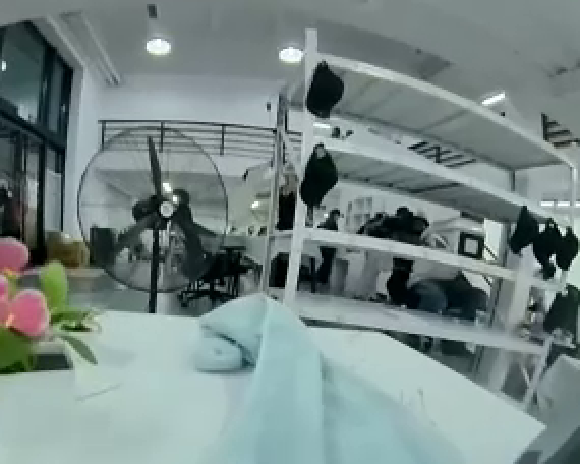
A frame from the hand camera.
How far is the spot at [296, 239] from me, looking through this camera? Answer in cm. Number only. 145.3
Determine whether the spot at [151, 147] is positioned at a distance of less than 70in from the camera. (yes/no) yes
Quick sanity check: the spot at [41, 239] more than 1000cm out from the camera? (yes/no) no
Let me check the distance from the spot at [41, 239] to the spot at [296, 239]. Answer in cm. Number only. 525.5
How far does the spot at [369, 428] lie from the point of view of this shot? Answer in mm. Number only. 276
